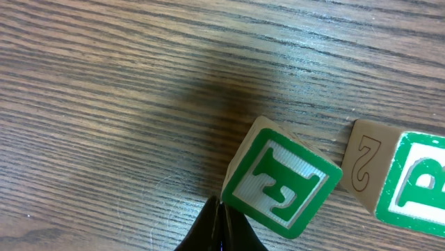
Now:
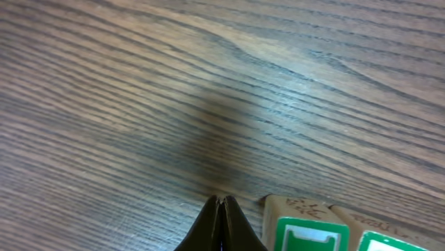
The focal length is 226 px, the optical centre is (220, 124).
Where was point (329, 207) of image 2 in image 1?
[353, 122]
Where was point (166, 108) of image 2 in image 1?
[139, 25]
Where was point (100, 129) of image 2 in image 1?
[70, 63]
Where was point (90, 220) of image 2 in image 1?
[80, 168]
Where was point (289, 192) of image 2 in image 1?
[302, 110]
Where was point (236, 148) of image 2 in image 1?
[231, 63]
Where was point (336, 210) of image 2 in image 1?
[365, 123]
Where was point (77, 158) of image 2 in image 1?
[52, 101]
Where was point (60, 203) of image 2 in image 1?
[46, 153]
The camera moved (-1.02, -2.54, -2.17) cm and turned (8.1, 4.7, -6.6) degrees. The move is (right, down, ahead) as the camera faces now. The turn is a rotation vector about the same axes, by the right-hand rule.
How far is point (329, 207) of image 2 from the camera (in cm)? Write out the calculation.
Match in image 1: (353, 122)
Lens distortion: small
With the camera's turn undone = (353, 122) rotated by (-8.1, -4.7, 6.6) degrees = (328, 167)
Parallax in y = 167 − 207 = -40 px
Pixels from centre = 167 − 124 = 43 px
Depth = (focal length × move down − pixels from centre × move ahead) ÷ parallax = (226 × (-2.54) − 43 × (-2.17)) ÷ (-40) = (-574.04 − (-93.31)) ÷ (-40) = -480.73 ÷ (-40) = 12.0 cm
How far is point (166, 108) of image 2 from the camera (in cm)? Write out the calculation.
Match in image 1: (139, 25)
Lens distortion: small
With the camera's turn undone = (139, 25) rotated by (-8.1, -4.7, 6.6) degrees = (132, 49)
Parallax in y = 49 − 108 = -59 px
Pixels from centre = 49 − 124 = -75 px
Depth = (focal length × move down − pixels from centre × move ahead) ÷ parallax = (226 × (-2.54) − (-75) × (-2.17)) ÷ (-59) = (-574.04 − 162.75) ÷ (-59) = -736.79 ÷ (-59) = 12.5 cm
